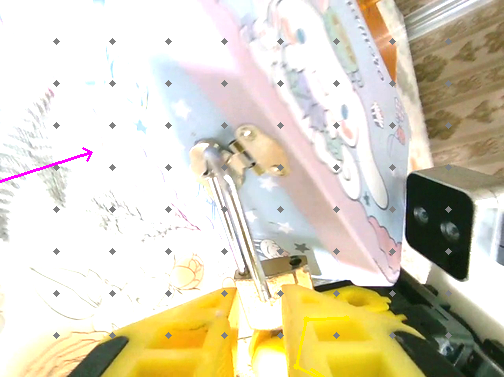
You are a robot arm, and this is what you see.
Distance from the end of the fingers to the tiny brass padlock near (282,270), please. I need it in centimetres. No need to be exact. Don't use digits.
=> two centimetres
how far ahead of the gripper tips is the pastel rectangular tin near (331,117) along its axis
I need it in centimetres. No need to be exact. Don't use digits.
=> four centimetres
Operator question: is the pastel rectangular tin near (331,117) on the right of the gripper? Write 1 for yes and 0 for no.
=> 1
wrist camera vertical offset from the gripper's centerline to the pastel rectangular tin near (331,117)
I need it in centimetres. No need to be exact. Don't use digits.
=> five centimetres up
